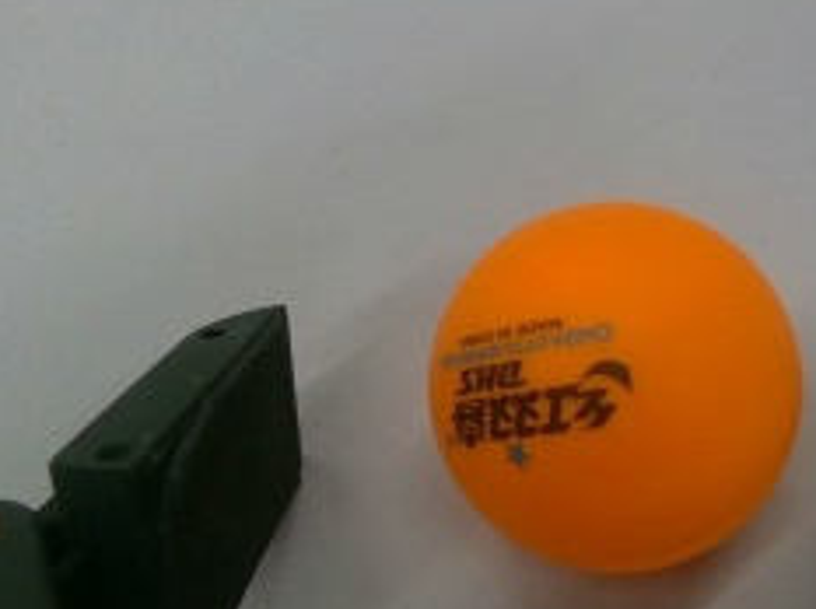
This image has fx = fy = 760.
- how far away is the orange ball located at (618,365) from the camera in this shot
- 6.6 cm
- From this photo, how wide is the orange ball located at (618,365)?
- 3.7 cm
